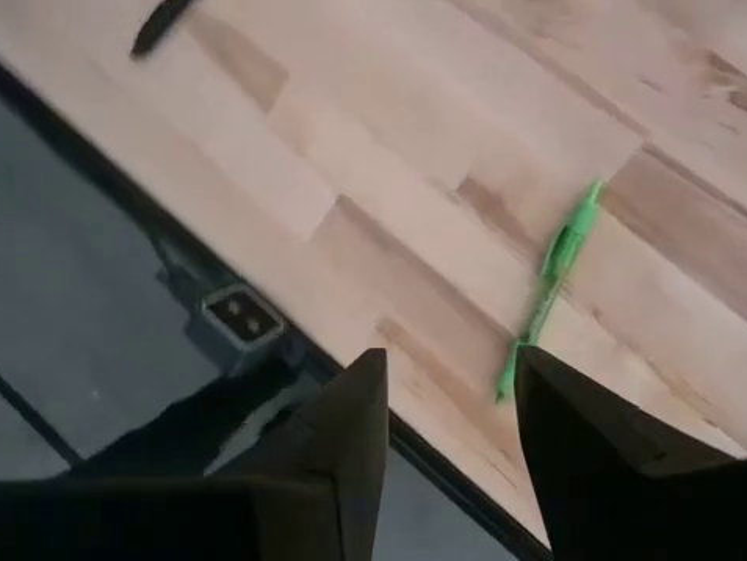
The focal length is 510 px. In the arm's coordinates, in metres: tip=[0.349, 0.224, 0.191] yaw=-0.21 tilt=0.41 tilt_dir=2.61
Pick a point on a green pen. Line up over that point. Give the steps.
Green pen: at (564, 249)
Spot straight below the gripper: (554, 241)
Error right in the picture: about 0.006 m
Error up in the picture: about -0.004 m
Picture right, in the arm's axes = (cos(yaw), sin(yaw)) = (cos(-0.21), sin(-0.21)) = (0.978, -0.208)
Picture up, in the arm's axes = (-sin(yaw), cos(yaw)) = (0.208, 0.978)
Move = error right * picture right + error up * picture up = 0.006 * (0.978, -0.208) + (-0.004) * (0.208, 0.978) = (0.005, -0.005) m
Target = tip + move = (0.349, 0.224) + (0.005, -0.005) = (0.354, 0.219) m
Distance to move = sqrt(0.005^2 + (-0.005)^2) = 0.007 m
Lined up already (within 0.02 m)? 0.007 < 0.02, so yes
